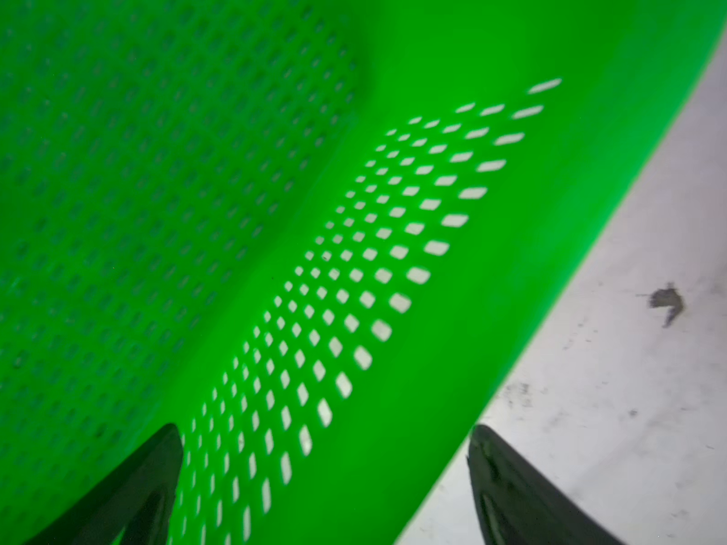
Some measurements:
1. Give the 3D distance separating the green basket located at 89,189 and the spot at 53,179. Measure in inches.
Close to 0.5 in.
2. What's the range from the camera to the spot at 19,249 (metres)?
Around 0.103 m.
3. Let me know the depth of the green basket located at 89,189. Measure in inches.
4.3 in.
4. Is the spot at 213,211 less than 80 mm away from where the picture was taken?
no
